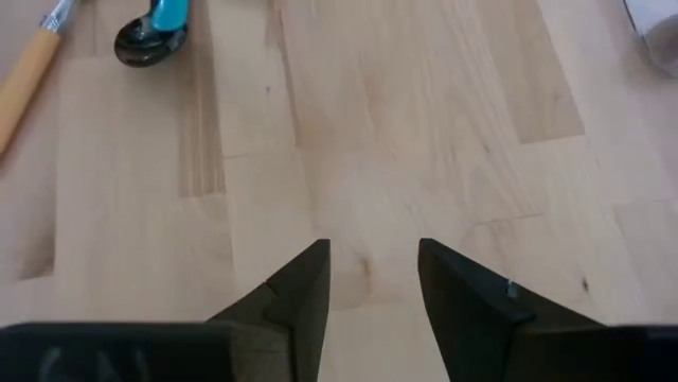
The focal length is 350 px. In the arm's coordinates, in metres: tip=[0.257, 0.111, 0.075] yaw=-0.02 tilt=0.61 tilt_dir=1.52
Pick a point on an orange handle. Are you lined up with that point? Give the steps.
Orange handle: at (19, 88)
Going straight down, the gripper lands at: (355, 263)
Error right in the picture ~ -0.196 m
Error up in the picture ~ 0.098 m
Picture right, in the arm's axes = (cos(yaw), sin(yaw)) = (cos(-0.02), sin(-0.02)) = (1.000, -0.020)
Picture up, in the arm's axes = (-sin(yaw), cos(yaw)) = (0.020, 1.000)
Move = error right * picture right + error up * picture up = -0.196 * (1.000, -0.020) + 0.098 * (0.020, 1.000) = (-0.194, 0.102) m
Target = tip + move = (0.257, 0.111) + (-0.194, 0.102) = (0.063, 0.213) m
Distance to move = sqrt((-0.194)**2 + 0.102**2) = 0.219 m
Lined up (within 0.02 m)? 0.219 >= 0.02, so no
